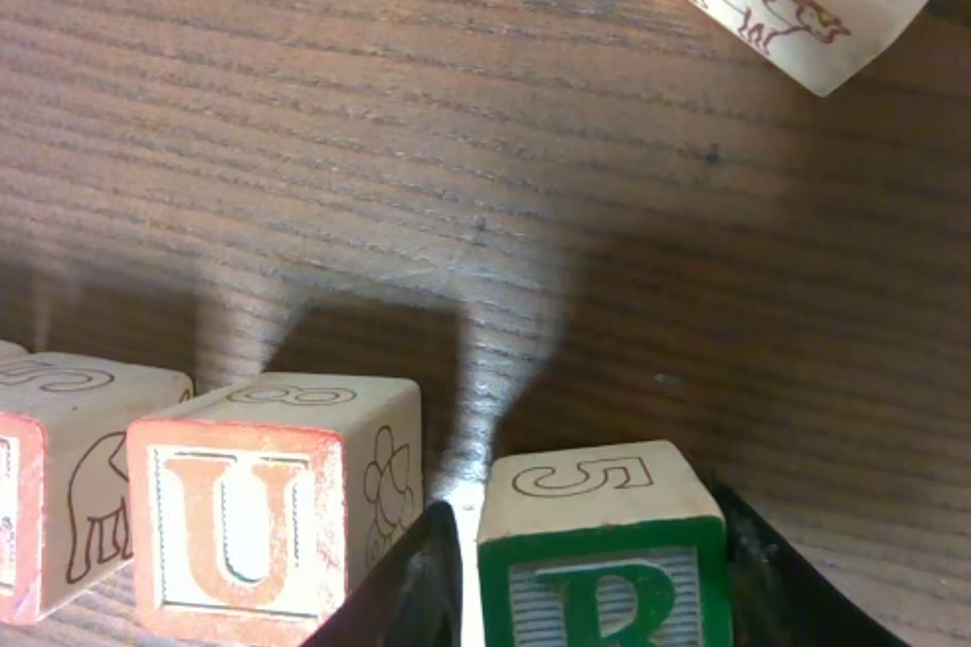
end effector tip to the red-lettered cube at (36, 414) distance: 2.9 inches
